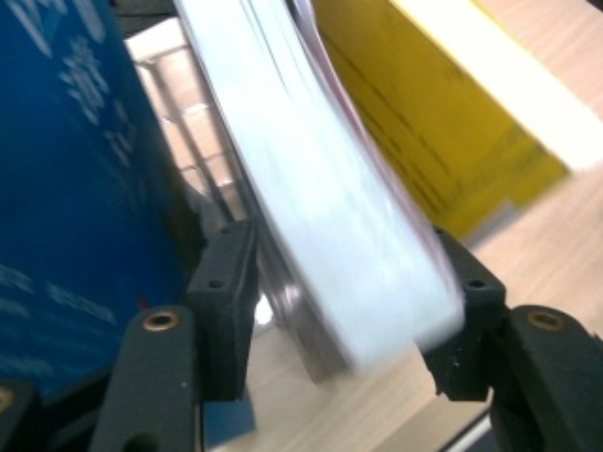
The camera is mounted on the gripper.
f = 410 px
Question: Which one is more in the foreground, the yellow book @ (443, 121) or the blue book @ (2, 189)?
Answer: the blue book

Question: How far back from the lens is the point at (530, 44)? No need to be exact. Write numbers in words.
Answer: four hundred six millimetres

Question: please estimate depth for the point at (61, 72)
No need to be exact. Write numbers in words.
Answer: one hundred twenty-eight millimetres

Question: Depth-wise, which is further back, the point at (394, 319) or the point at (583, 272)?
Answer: the point at (583, 272)

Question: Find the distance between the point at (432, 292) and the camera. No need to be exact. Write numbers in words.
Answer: seventy-five millimetres

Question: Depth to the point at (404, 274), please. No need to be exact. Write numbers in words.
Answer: ninety millimetres

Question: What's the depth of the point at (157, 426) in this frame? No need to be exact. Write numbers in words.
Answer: forty-eight millimetres

